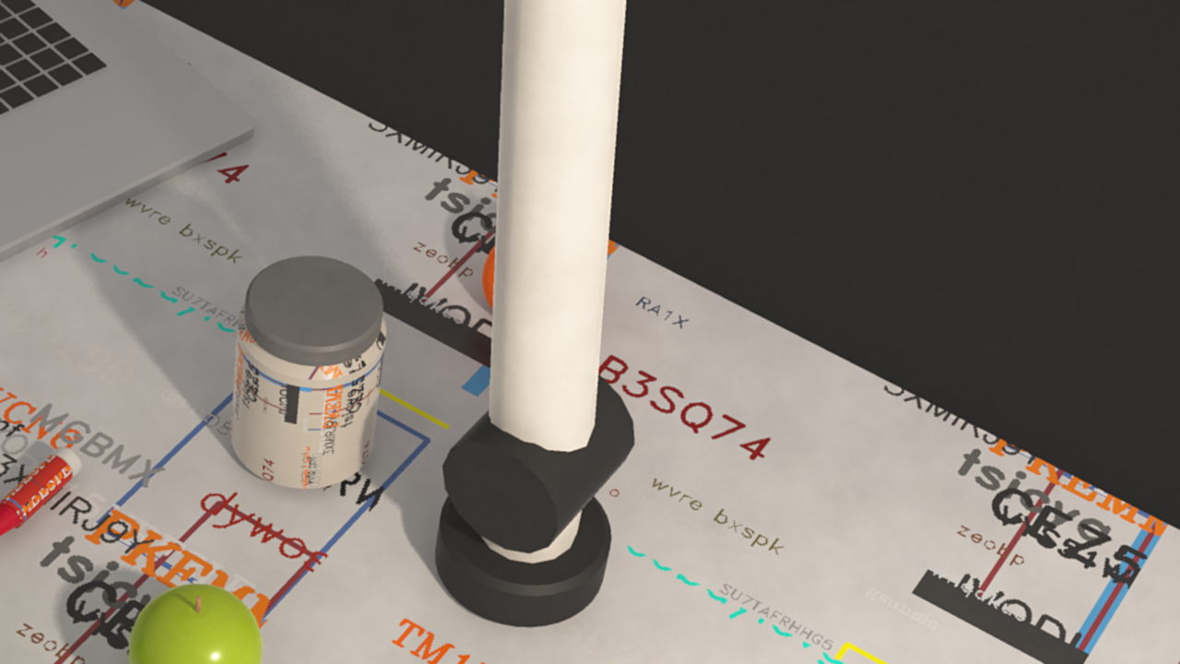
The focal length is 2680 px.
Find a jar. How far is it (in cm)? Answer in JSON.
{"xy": [307, 372], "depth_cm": 144.6}
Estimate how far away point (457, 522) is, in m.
1.468
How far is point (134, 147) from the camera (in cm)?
168.1
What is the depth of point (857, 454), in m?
1.596
